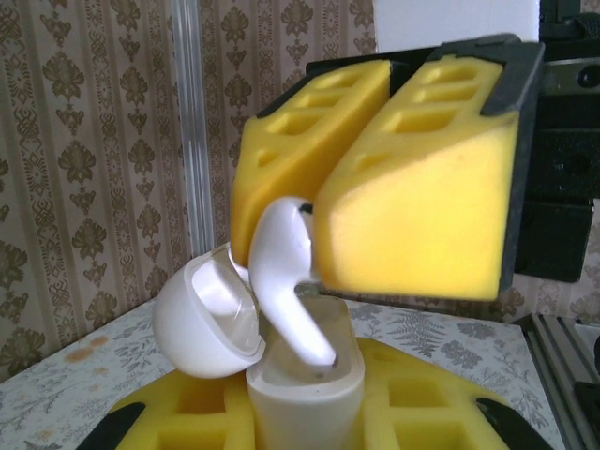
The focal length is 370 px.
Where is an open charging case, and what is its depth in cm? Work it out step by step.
Location: (305, 384)
Endpoints: (156, 302), (361, 401)
Size in the image = √((361 - 156)² + (401 - 302)²) = 228 px
Actual size ≈ 3.7 cm
Depth = focal length × actual size / size in the image = 370 × 3.7 / 228 = 6.0 cm
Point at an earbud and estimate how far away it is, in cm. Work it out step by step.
Location: (284, 272)
Endpoints: (272, 202), (299, 357)
Size in the image = √((299 - 272)² + (357 - 202)²) = 157 px
Actual size ≈ 2.6 cm
Depth = focal length × actual size / size in the image = 370 × 2.6 / 157 = 6.1 cm
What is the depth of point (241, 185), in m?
0.065
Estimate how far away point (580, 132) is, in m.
0.099
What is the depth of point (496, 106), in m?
0.062
